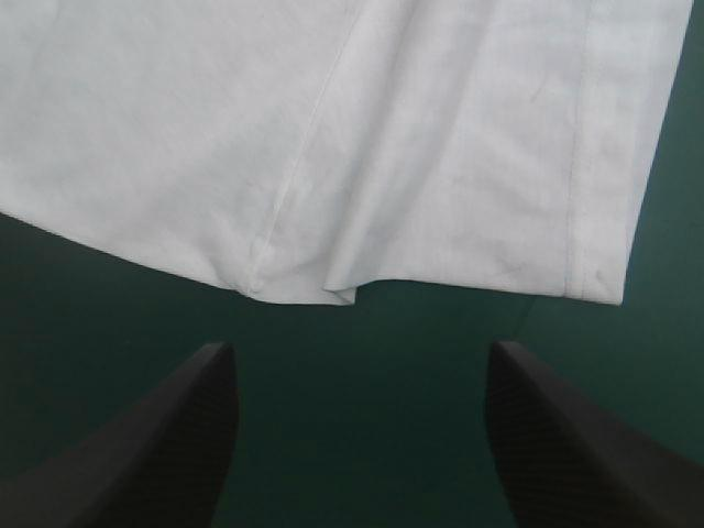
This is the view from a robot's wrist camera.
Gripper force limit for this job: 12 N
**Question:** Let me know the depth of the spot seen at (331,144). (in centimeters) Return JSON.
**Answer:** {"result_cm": 22.6}

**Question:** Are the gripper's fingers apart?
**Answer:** Yes, there is a clear gap between the two fingers.

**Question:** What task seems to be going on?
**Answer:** The gripper seems to be handling a piece of cloth, perhaps to fold or straighten it.

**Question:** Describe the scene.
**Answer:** A pale cloth with visible seams and a fold lies across the upper part of a dark green surface. Two dark, blurry gripper fingers reach in from the bottom of the view, with a gap between them.

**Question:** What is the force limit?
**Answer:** 12 N

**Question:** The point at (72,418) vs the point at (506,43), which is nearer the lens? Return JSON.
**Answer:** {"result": "point at (506,43)"}

